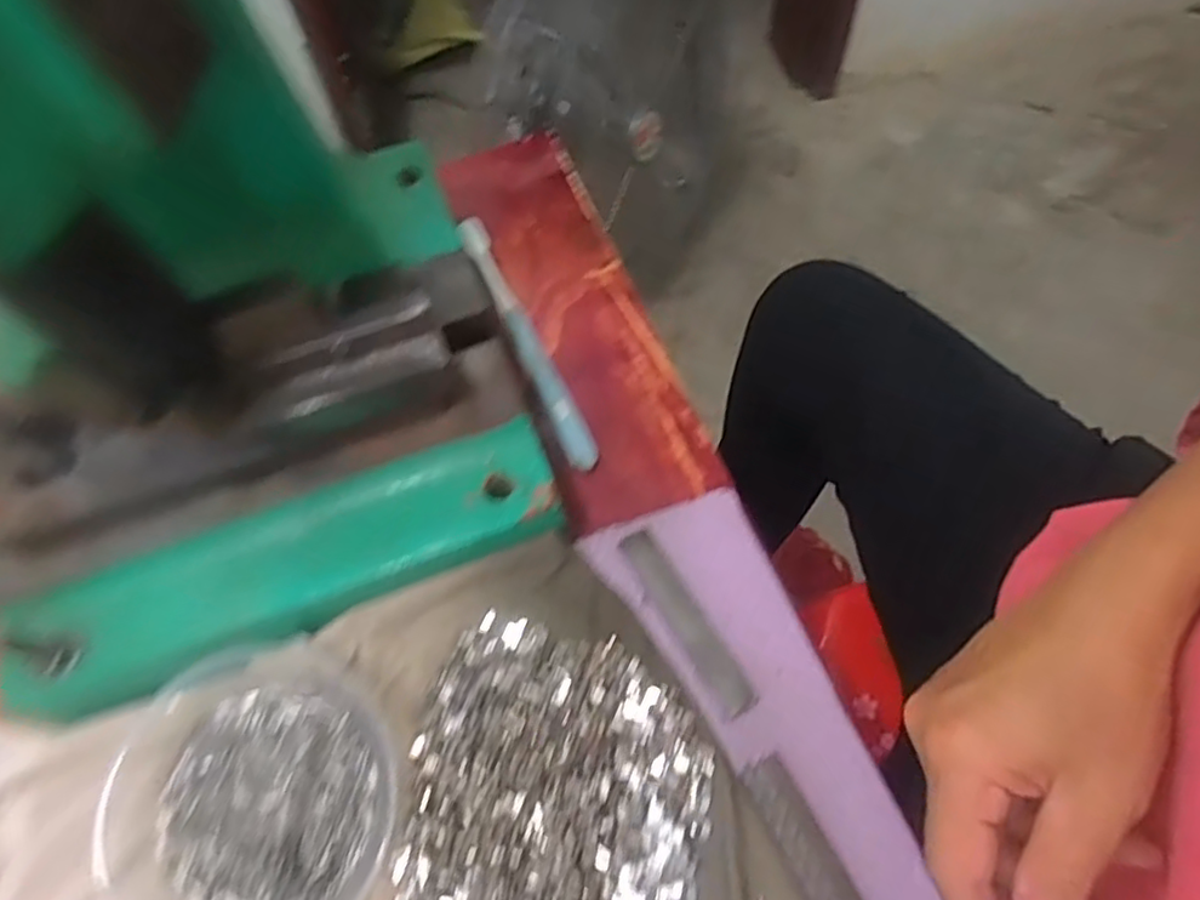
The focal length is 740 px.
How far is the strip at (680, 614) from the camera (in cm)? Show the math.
Edges: (628, 535), (746, 712)
Actual span across the view ~ 10.5 cm
Apparent span = sqrt((746 - 628)**2 + (712 - 535)**2) = 213 px
Distance = focal length * actual span / apparent span = 740 * 10.5 / 213 = 36.5 cm
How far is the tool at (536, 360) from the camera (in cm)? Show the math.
Edges: (464, 220), (590, 470)
Actual span across the view ~ 16.6 cm
Apparent span = sqrt((590 - 464)**2 + (470 - 220)**2) = 280 px
Distance = focal length * actual span / apparent span = 740 * 16.6 / 280 = 43.9 cm
